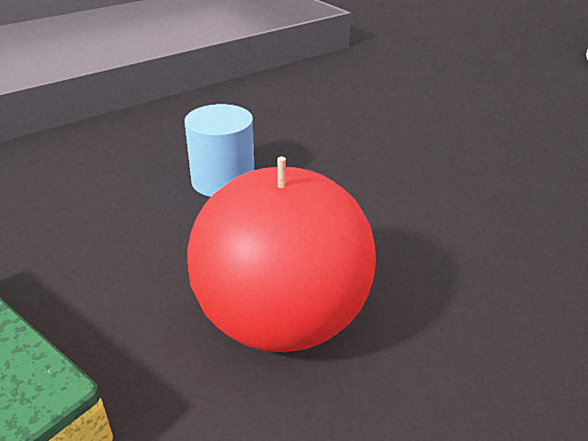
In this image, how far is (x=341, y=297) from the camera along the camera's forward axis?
0.180m

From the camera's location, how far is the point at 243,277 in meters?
0.174

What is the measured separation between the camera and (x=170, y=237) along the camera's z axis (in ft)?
0.858

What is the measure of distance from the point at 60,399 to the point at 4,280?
9.8cm

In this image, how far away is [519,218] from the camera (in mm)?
276

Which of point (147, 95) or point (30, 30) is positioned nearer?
point (147, 95)

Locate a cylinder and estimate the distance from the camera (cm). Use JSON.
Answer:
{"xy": [219, 146], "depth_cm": 27.0}

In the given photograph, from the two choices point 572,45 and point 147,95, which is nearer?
point 147,95

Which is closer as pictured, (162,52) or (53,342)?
(53,342)

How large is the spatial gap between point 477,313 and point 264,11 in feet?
1.259

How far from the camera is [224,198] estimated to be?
0.188 m

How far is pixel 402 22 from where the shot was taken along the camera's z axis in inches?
20.03

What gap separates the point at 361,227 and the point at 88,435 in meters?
0.104

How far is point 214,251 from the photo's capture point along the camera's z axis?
0.588ft

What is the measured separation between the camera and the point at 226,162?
0.276 meters

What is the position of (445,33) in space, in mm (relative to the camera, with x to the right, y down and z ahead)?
(128, -158, 487)

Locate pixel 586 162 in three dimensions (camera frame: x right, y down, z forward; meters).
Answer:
(0.162, -0.032, 0.319)

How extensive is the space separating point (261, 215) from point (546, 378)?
11.6 centimetres
